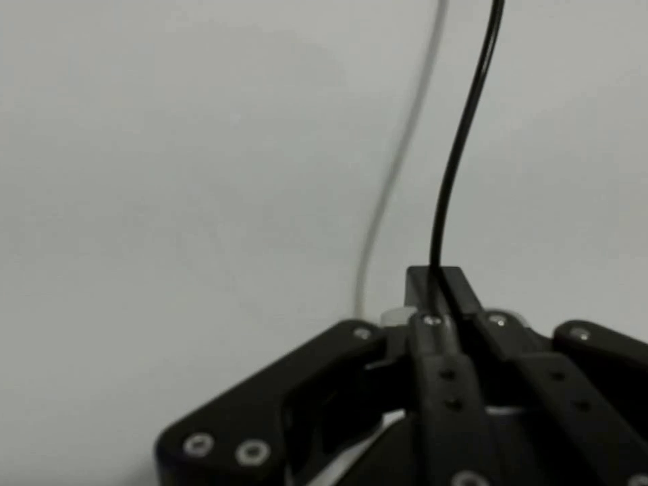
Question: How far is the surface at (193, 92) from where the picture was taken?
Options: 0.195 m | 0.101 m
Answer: 0.195 m

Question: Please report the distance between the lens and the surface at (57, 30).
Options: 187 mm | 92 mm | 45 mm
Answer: 187 mm

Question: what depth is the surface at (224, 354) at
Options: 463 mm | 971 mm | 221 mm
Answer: 221 mm

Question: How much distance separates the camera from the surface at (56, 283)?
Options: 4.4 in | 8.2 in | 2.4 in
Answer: 8.2 in

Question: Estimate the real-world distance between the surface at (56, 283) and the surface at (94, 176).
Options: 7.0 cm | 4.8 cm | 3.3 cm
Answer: 4.8 cm

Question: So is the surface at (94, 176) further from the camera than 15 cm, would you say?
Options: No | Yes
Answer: Yes

